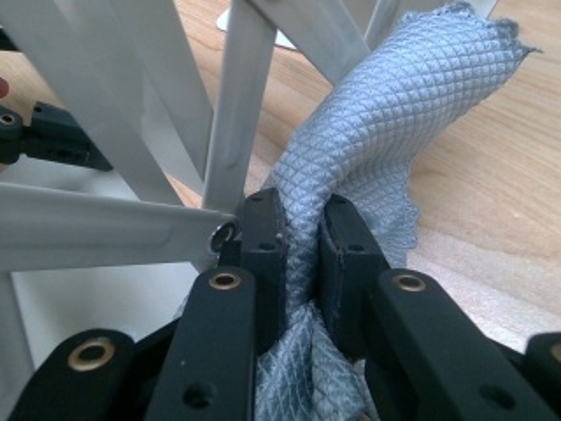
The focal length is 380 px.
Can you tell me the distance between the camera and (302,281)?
9.4cm

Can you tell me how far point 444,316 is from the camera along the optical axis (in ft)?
0.208

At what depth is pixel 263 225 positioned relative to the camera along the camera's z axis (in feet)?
0.284

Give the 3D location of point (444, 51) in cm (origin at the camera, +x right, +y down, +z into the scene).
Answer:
(4.1, -4.0, 9.7)

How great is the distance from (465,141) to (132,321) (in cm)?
14.8

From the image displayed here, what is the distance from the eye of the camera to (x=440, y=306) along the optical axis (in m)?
0.066

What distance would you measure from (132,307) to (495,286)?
126 millimetres

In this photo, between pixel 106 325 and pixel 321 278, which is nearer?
pixel 321 278

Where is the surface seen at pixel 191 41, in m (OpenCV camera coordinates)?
(-0.051, -0.098, 0.217)

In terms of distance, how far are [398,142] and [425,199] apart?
0.163ft

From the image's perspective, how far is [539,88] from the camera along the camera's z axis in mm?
167

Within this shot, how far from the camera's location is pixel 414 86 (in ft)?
0.315

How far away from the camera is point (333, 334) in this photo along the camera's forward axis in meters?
0.084

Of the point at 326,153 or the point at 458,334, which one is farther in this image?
the point at 326,153

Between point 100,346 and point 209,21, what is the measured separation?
0.699 feet

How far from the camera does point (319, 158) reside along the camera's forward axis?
9.7 cm

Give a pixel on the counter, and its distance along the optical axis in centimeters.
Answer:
[540, 218], 13.7 centimeters
